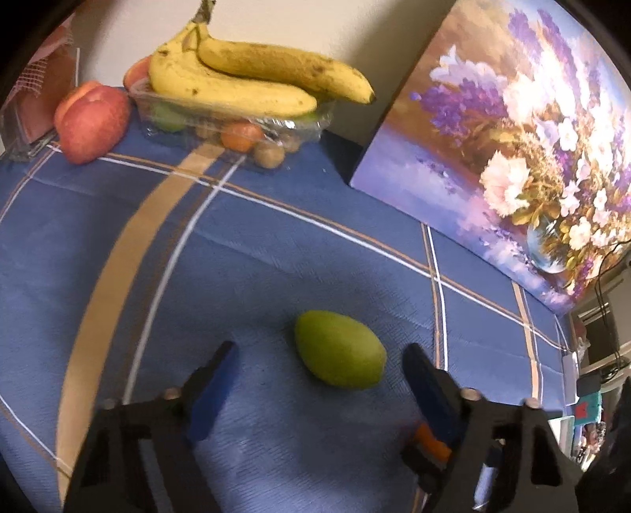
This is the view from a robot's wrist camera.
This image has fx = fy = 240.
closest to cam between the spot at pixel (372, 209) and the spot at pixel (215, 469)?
The spot at pixel (215, 469).

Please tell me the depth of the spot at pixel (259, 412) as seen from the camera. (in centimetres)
10.7 centimeters.

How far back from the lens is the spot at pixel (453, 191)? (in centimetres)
20.5 centimeters.

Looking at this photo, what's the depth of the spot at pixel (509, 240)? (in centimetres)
23.4 centimeters.

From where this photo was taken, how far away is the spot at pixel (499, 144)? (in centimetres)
15.8 centimeters.

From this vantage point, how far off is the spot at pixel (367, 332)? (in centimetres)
11.6 centimeters.

